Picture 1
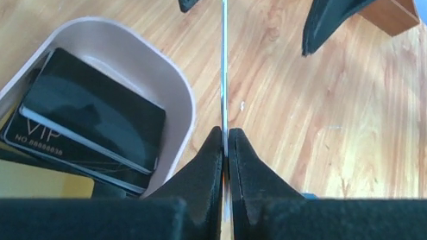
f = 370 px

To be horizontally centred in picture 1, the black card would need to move right.
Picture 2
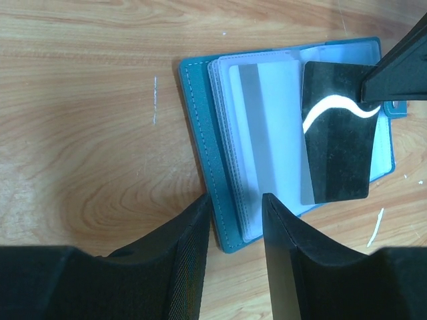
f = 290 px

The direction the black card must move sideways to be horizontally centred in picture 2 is left.
